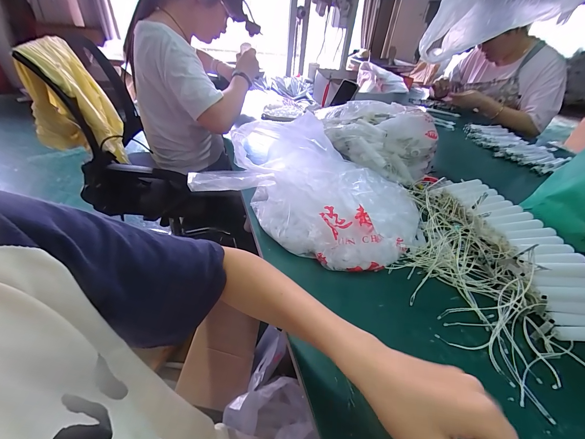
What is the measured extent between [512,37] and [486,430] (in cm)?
124.1

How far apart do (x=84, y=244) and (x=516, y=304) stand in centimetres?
49.1

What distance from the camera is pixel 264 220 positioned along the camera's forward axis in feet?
1.543

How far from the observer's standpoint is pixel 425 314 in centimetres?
37.1

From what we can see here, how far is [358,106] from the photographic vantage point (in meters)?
0.704

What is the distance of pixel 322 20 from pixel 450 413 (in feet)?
4.813

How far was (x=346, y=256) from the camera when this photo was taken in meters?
0.416

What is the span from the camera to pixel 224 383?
0.805 metres

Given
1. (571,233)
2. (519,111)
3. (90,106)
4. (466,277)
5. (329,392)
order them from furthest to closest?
(519,111), (90,106), (571,233), (466,277), (329,392)

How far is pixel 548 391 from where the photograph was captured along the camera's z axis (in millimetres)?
301

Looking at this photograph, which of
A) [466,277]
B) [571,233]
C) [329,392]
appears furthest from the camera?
[571,233]

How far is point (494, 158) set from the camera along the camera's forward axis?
821 millimetres

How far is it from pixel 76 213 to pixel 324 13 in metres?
1.362

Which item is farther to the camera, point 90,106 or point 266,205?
point 90,106

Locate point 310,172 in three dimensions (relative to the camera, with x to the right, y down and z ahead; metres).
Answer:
(0.030, -0.079, 0.451)

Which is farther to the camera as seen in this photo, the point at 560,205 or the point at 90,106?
the point at 90,106

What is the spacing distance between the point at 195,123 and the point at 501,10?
0.775 m

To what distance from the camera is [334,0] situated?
3.658ft

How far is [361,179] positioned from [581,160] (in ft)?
1.253

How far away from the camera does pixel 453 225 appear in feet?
1.624

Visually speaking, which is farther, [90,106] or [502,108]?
[502,108]

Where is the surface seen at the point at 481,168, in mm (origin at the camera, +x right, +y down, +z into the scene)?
(572, -153, 815)

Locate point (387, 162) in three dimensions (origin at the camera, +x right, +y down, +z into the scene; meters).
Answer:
(0.219, -0.132, 0.619)
